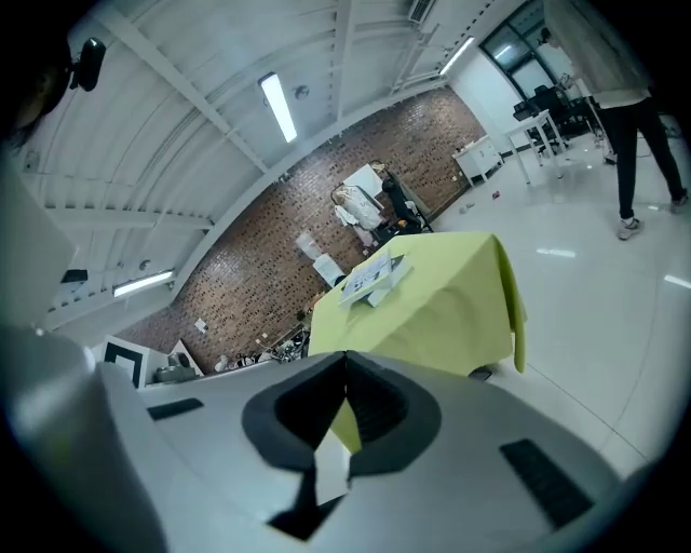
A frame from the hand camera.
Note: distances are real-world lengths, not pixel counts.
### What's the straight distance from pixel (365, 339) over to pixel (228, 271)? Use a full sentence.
The segment joining pixel (365, 339) and pixel (228, 271) has a length of 341cm.

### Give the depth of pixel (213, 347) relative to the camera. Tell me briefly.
The estimated depth of pixel (213, 347) from the camera is 312cm.

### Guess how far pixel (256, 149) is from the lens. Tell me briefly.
Pixel (256, 149) has a depth from the camera of 207cm.

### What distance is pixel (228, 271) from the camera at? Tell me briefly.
In this image, the depth of pixel (228, 271) is roughly 284cm.

